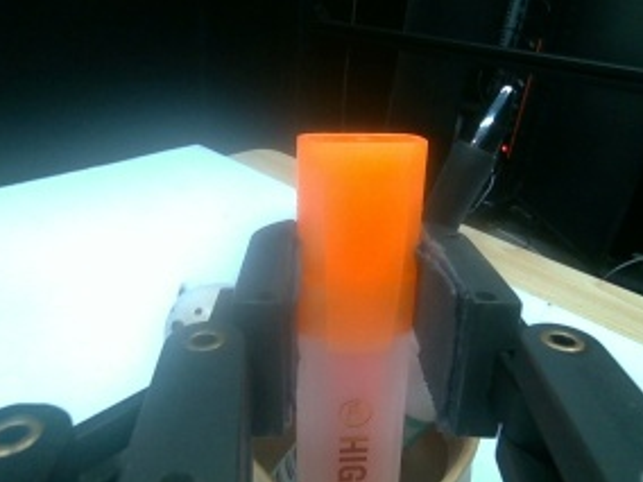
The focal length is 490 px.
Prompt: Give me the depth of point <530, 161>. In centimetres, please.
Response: 175.3 centimetres

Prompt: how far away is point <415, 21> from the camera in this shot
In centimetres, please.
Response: 121.3 centimetres

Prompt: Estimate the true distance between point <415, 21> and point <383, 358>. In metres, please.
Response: 1.277 metres

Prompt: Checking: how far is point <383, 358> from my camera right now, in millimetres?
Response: 85 millimetres

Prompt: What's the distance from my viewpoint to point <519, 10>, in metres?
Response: 1.691 metres

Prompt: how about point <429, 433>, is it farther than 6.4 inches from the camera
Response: No

